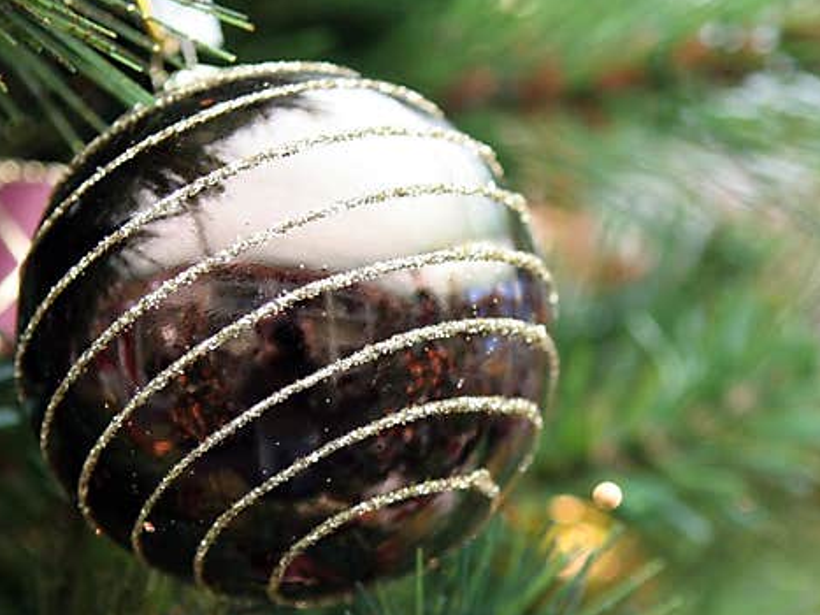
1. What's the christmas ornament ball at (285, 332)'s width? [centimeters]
7.0
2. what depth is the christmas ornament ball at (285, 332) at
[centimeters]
27.6
